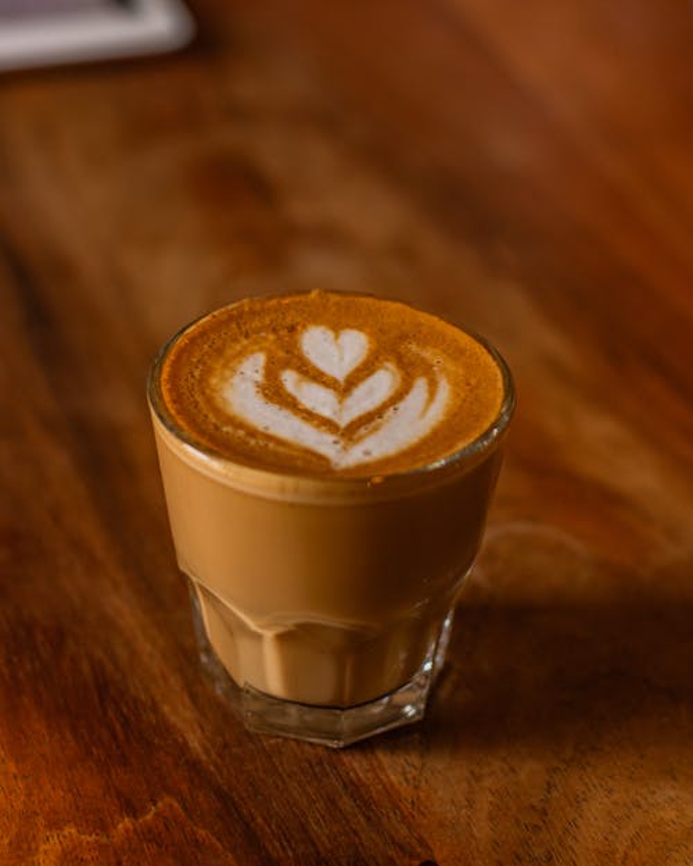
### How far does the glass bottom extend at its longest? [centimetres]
4.9cm

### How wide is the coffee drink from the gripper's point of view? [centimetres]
7.0cm

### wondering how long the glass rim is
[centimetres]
7.3cm

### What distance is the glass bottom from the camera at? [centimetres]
43.7cm

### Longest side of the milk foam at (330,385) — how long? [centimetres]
7.6cm

